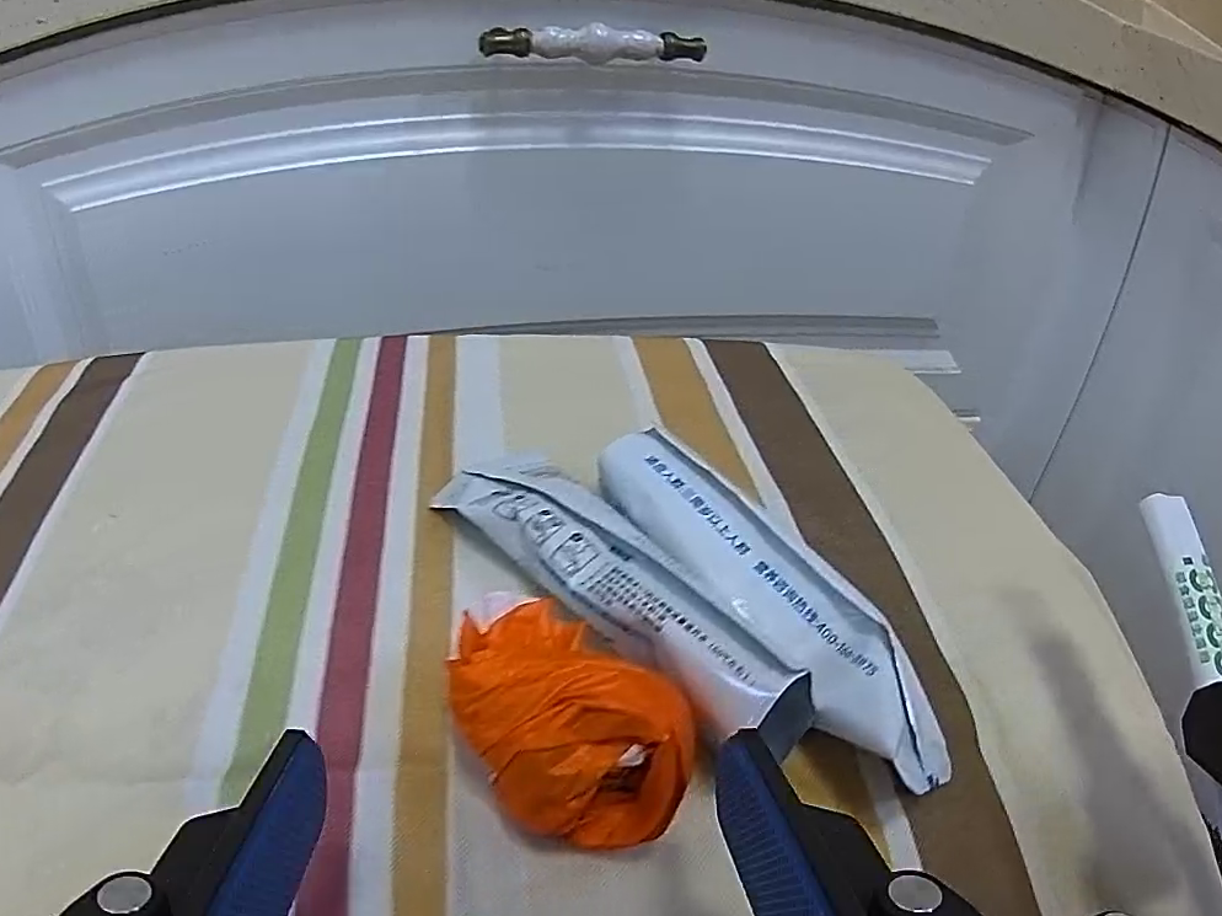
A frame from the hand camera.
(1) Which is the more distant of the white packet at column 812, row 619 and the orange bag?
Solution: white packet
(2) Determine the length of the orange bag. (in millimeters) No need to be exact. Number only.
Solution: 53
